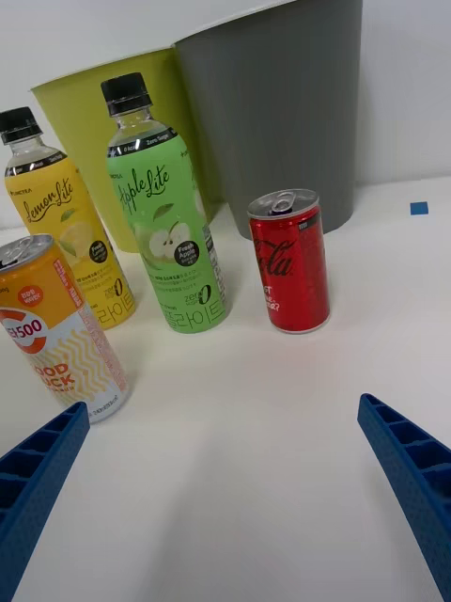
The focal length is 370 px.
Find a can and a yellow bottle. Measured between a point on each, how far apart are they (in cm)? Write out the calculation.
Can: at (287, 237), depth ≈ 25.3 cm
Yellow bottle: at (44, 189), depth ≈ 30.1 cm
Offset in the image plane ≈ 19.7 cm
Depth offset = 30.1 - 25.3 = 4.8 cm
Total distance = √(offset in the image plane² + depth offset²) = √(19.7² + 4.8²) = 20.3 cm
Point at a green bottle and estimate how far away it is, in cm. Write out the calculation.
Pixel: (152, 174)
Edges: (121, 76), (200, 331)
Span in pixels = √((200 - 121)² + (331 - 76)²) = 267 px
Real span ≈ 20.4 cm
Depth = focal length · real span / span in pixels = 370 · 20.4 / 267 = 28.3 cm
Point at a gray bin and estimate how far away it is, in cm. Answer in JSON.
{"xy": [286, 95], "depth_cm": 35.0}
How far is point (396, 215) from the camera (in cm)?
43.8
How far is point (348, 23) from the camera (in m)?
0.33
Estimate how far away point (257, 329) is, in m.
0.32
